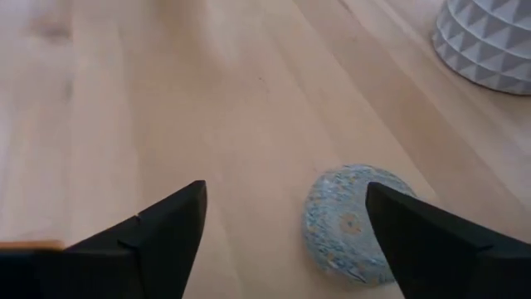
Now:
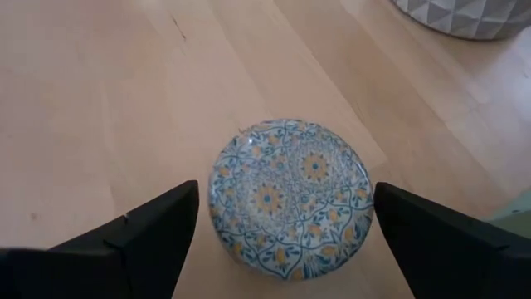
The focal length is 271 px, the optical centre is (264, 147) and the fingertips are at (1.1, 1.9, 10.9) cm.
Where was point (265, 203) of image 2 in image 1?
[349, 227]
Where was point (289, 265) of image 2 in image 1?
[368, 273]
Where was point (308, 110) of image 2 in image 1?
[372, 156]
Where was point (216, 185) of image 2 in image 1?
[312, 211]
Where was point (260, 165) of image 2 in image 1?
[345, 199]
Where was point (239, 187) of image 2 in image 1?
[329, 214]
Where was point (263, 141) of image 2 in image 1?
[345, 181]
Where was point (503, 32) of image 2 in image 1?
out of view
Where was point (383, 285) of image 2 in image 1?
out of view
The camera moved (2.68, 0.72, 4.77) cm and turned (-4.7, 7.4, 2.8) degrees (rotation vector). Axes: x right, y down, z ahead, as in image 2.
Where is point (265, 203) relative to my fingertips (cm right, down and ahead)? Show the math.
In image 1: (349, 227)
Lens distortion: small
With the camera's turn undone = (349, 227) rotated by (4.7, -7.4, -2.8) degrees = (314, 198)
Disparity in x = 314 - 265 = 49 px
Pixels from centre = 314 - 264 = 50 px
Depth = (focal length * move right - pixels from centre * move ahead) / disparity = (271 * 2.68 - 50 * 4.77) / 49 = (726.28 - 238.5) / 49 = 487.78 / 49 = 10.0 cm
Right of the camera = (x - centre x) * depth / focal length = (265 - 264) * 10.0 / 271 = 0.0 cm
Down from the camera = (y - centre y) * depth / focal length = (203 - 147) * 10.0 / 271 = 2.1 cm
Offset = (right, down, depth) - fingertips = (0.0, 2.1, 10.0) - (1.1, 1.9, 10.9) = (-1.1, 0.2, -0.9) cm
Between the fingers? yes
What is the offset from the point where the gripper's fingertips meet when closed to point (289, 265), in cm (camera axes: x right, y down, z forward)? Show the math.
In image 1: (368, 273)
Lens distortion: small
With the camera's turn undone = (368, 273) rotated by (4.7, -7.4, -2.8) degrees = (332, 239)
Disparity in x = 332 - 289 = 43 px
Pixels from centre = 332 - 264 = 68 px
Depth = (focal length * move right - pixels from centre * move ahead) / disparity = (271 * 2.68 - 68 * 4.77) / 43 = (726.28 - 324.36) / 43 = 401.92 / 43 = 9.3 cm
Right of the camera = (x - centre x) * depth / focal length = (289 - 264) * 9.3 / 271 = 0.9 cm
Down from the camera = (y - centre y) * depth / focal length = (265 - 147) * 9.3 / 271 = 4.0 cm
Offset = (right, down, depth) - fingertips = (0.9, 4.0, 9.3) - (1.1, 1.9, 10.9) = (-0.2, 2.1, -1.6) cm
Between the fingers? maybe
